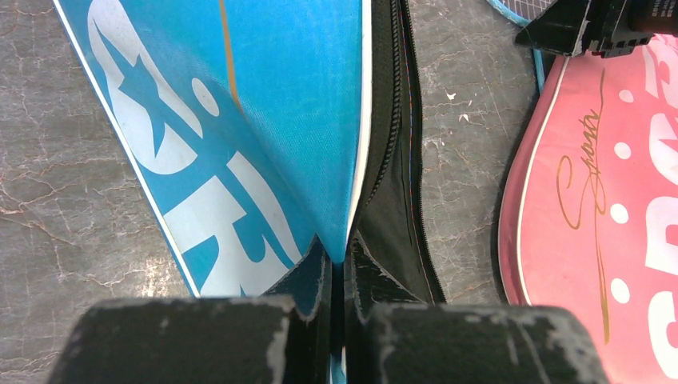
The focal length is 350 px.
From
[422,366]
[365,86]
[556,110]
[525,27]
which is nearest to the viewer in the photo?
[422,366]

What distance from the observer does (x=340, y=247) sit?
114 mm

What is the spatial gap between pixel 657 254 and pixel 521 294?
0.505 feet

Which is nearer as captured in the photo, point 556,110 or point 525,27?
point 556,110

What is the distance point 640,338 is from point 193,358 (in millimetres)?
384

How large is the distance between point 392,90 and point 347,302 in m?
0.072

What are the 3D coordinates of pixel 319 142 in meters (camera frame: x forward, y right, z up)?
(0.107, -0.008, 0.015)

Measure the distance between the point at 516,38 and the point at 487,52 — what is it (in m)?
0.041

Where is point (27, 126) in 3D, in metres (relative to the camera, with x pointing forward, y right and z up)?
(0.218, -0.202, 0.043)

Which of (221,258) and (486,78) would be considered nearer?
(221,258)

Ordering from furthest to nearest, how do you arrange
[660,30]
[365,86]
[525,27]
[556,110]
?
1. [525,27]
2. [556,110]
3. [660,30]
4. [365,86]

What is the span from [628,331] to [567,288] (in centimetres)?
6.4

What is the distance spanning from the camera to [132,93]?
0.217 meters

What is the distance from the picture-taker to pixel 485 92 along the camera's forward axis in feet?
1.163

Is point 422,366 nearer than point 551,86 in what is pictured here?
Yes

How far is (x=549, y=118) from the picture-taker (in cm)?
33.4

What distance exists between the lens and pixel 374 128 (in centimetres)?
10.9

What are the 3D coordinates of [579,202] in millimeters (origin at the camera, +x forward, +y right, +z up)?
(312, 214, -8)

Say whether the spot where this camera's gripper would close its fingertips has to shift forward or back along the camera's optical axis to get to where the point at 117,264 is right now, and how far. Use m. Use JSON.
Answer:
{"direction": "forward", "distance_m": 0.071}

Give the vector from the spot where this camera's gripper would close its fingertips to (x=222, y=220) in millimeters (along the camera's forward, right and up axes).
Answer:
(64, -73, 2)

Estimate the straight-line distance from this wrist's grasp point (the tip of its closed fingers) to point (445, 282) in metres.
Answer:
0.183

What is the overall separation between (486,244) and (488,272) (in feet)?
0.083

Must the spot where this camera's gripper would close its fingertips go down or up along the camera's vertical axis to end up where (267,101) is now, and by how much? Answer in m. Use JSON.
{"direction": "up", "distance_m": 0.048}

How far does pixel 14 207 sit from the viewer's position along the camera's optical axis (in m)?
0.209

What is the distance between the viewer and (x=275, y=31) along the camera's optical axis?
4.25 inches

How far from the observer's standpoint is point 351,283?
0.088 m

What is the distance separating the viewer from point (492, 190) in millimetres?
333
